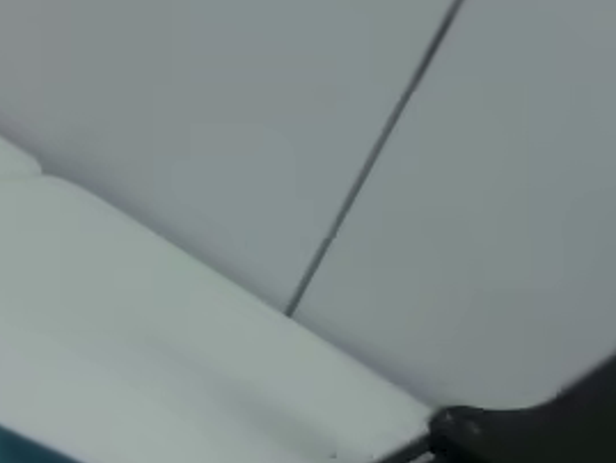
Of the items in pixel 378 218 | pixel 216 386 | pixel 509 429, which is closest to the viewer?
pixel 509 429

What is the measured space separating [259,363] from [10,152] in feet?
0.79

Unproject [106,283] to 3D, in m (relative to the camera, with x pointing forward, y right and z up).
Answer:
(0.753, -0.109, -0.028)

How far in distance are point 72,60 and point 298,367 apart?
26.0cm

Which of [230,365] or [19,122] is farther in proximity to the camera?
[19,122]

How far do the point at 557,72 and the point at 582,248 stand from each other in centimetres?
10.0

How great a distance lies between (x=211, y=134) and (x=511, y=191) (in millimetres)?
188

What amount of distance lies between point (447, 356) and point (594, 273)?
0.10 meters

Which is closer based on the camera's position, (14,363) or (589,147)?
(14,363)

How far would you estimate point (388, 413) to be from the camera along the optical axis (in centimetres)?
79.8

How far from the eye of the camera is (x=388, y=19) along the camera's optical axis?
820 mm

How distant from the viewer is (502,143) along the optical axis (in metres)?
0.81

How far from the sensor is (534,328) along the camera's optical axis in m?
0.82

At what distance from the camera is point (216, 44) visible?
858 millimetres

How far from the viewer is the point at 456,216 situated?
0.82m

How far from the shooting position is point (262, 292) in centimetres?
86.9

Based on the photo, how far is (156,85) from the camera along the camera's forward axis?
0.88 meters

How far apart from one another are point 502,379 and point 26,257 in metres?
0.29

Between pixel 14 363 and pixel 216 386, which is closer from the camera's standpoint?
pixel 14 363

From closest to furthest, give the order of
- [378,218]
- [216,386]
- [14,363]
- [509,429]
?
[509,429] → [14,363] → [216,386] → [378,218]

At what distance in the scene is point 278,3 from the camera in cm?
84.1

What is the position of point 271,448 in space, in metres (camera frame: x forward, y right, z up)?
(0.659, -0.017, -0.102)

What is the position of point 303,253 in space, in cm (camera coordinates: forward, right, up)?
(85.7, -0.3, -1.3)
